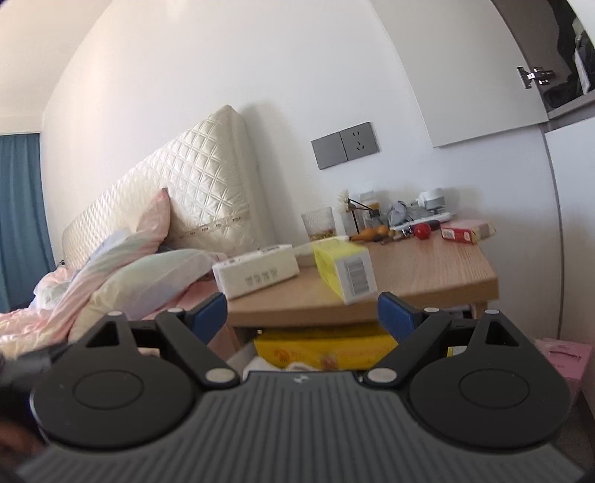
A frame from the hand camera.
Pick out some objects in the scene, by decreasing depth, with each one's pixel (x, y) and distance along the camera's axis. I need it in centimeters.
- pastel pillow: [153, 227], 75.8 cm
- clear glass cup: [319, 224], 67.2 cm
- pastel pillow: [146, 284], 49.5 cm
- red ball: [422, 231], 46.1 cm
- white box: [237, 276], 43.0 cm
- red box: [471, 231], 33.5 cm
- yellow box: [358, 346], 32.2 cm
- yellow box: [346, 266], 28.3 cm

